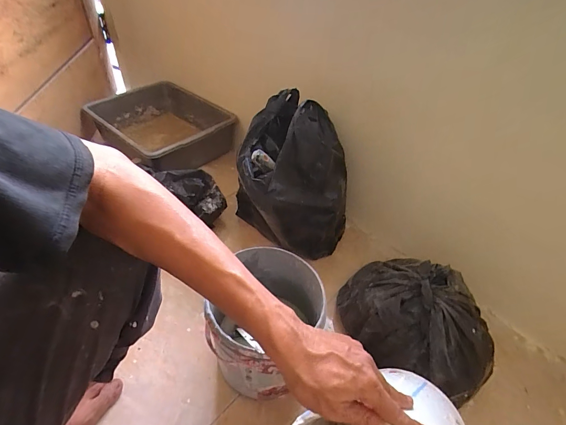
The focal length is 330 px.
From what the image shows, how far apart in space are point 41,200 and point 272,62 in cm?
78.4

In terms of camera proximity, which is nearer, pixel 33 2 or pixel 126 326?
pixel 126 326

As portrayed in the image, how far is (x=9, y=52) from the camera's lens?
66.0 cm

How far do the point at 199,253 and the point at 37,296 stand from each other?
0.149 metres

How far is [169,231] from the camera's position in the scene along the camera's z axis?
29.0 cm

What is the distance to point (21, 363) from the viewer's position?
28.8cm

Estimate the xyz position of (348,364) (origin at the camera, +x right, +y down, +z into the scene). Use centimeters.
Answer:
(6.1, 14.0, 30.1)

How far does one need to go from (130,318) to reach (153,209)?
13.0 centimetres

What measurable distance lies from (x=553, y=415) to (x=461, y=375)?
0.214 meters

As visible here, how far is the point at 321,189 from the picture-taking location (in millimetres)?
640

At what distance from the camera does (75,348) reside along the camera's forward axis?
304 mm

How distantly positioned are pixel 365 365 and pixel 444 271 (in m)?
0.268

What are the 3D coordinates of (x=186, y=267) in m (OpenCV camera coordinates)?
(-0.088, 0.050, 0.297)

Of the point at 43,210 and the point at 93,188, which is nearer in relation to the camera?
the point at 43,210

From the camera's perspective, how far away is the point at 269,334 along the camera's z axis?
29.5 cm

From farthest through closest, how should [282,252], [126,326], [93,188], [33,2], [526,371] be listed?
[33,2], [526,371], [282,252], [126,326], [93,188]

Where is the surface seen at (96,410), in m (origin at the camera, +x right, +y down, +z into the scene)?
(-0.283, 0.301, 0.498)

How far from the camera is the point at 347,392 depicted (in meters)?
0.289

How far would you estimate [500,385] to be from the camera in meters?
0.561

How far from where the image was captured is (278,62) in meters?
0.910

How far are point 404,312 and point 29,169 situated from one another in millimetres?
512

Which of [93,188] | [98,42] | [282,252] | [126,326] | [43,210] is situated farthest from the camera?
[98,42]

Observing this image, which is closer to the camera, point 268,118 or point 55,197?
point 55,197
